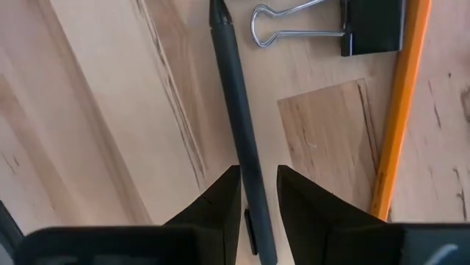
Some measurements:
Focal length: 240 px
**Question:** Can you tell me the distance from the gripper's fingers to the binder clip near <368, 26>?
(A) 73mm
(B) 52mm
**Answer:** A

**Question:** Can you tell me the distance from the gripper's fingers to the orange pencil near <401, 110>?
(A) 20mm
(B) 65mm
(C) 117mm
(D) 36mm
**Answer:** B

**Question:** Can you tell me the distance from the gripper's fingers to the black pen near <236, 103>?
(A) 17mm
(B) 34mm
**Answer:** B

